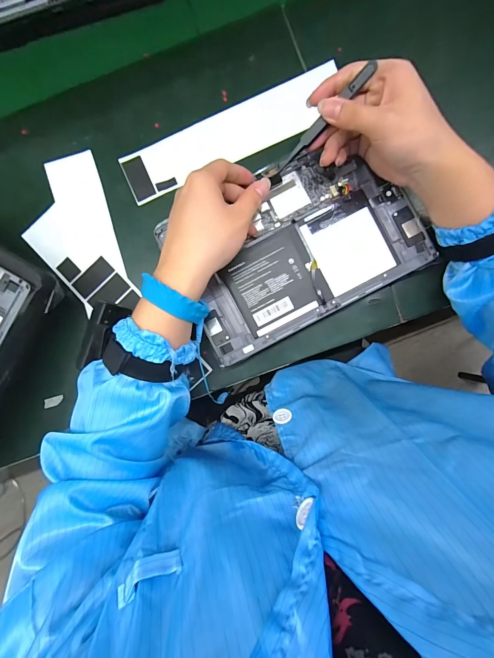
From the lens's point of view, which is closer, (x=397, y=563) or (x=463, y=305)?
(x=397, y=563)

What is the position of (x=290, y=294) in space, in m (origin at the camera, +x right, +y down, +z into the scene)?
(0.046, -0.038, 0.336)

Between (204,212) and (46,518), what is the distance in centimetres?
27.2

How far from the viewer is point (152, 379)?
0.858 feet

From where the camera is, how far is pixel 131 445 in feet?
0.866

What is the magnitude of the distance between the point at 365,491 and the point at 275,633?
0.297 feet

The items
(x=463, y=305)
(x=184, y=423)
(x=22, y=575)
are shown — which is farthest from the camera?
(x=184, y=423)

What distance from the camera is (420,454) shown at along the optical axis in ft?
0.690

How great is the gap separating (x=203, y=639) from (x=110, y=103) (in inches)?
19.32

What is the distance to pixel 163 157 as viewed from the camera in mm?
363

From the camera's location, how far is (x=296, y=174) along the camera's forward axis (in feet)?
1.087

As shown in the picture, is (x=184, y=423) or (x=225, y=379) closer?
(x=225, y=379)

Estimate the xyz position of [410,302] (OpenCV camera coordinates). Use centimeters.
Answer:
(18.9, -3.1, 35.9)

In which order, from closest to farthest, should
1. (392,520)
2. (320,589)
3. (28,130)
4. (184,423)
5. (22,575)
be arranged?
1. (320,589)
2. (392,520)
3. (22,575)
4. (28,130)
5. (184,423)

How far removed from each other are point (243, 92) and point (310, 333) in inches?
11.36

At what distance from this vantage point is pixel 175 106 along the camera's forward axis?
364 millimetres

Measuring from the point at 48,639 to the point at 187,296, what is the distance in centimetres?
22.9

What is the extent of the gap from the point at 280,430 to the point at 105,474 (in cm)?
16.1

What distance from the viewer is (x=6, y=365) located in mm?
318

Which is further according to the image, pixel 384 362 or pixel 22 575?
pixel 384 362

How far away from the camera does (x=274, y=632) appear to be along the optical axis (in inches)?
5.86

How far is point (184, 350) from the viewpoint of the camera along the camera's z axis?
0.914 ft

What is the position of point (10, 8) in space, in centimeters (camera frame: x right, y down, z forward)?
(-26.8, -36.3, 35.4)
